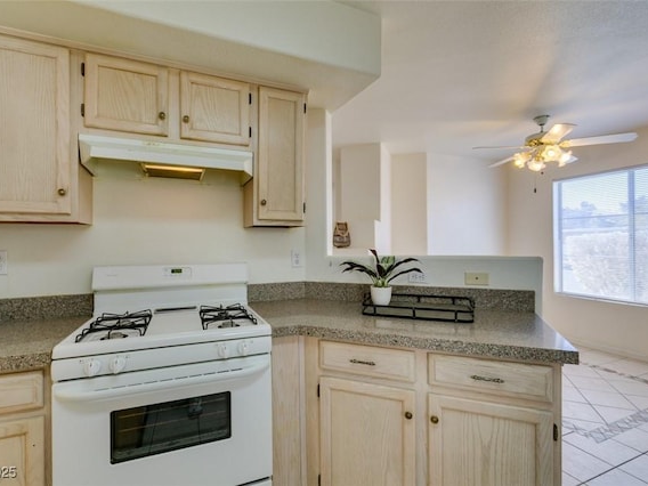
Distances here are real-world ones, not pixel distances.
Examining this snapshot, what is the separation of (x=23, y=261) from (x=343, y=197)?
3.41 m

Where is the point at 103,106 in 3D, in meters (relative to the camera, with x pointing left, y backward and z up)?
(1.05, -1.54, 0.65)

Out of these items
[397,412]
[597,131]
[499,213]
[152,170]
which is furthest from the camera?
[499,213]

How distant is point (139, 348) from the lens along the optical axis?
3.98 ft

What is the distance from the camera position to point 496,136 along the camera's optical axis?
412cm

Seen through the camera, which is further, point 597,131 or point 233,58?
point 597,131

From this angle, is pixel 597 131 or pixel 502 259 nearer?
pixel 502 259

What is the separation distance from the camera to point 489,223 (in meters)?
5.37

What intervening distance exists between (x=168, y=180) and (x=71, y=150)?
0.51 metres

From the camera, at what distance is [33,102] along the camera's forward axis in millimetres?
1436

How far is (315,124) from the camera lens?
7.64ft

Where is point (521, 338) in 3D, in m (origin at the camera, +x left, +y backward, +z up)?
(-0.80, -1.34, -0.39)

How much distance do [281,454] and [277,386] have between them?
0.33 m

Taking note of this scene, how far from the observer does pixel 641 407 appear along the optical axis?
107 inches

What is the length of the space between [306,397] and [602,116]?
13.3 ft

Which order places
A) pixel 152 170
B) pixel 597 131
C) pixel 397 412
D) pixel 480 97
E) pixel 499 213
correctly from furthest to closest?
pixel 499 213, pixel 597 131, pixel 480 97, pixel 152 170, pixel 397 412

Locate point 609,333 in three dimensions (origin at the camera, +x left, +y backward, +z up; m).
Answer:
(-3.47, -4.06, -1.10)

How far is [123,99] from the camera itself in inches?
62.0

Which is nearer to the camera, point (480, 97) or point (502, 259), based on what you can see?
point (502, 259)

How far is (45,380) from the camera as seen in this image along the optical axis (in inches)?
46.5

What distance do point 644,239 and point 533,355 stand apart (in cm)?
391

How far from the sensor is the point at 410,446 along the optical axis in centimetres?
143

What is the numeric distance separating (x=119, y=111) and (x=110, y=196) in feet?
1.64
